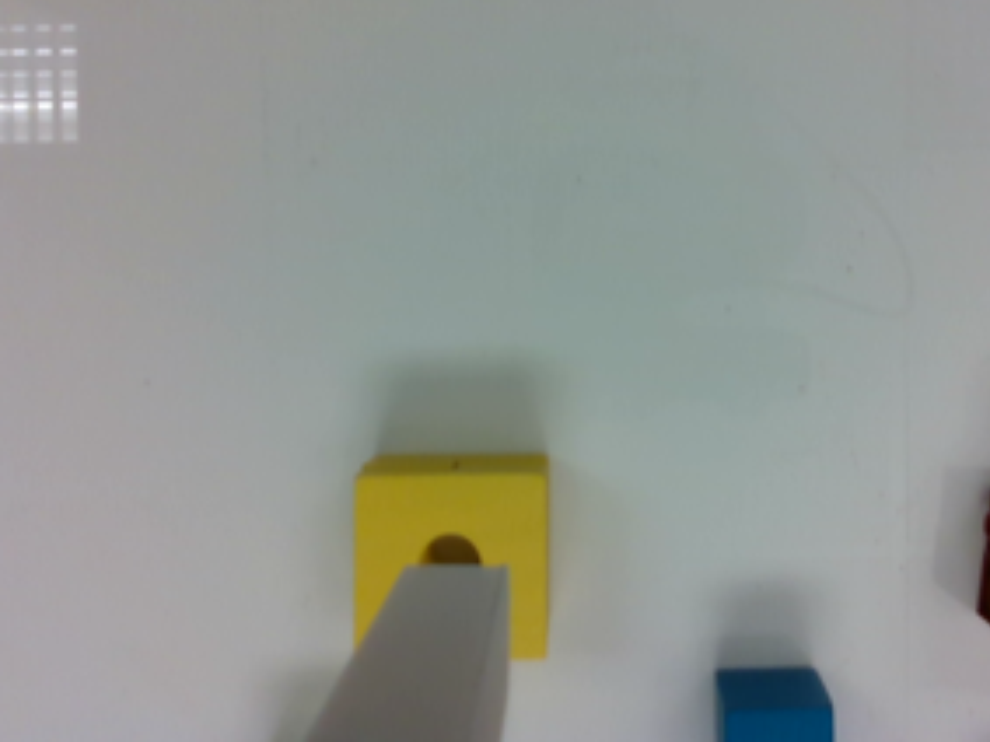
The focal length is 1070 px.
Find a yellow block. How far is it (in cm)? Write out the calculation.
Position in the image: (425, 509)
Endpoints: (355, 556), (547, 556)
Apparent size = 547 - 355 = 192 px
Real size ~ 5.0 cm
Depth = focal length * real size / apparent size = 1070 * 5.0 / 192 = 27.9 cm
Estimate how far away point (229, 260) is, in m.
0.30
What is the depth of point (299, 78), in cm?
30.2
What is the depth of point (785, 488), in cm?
30.7
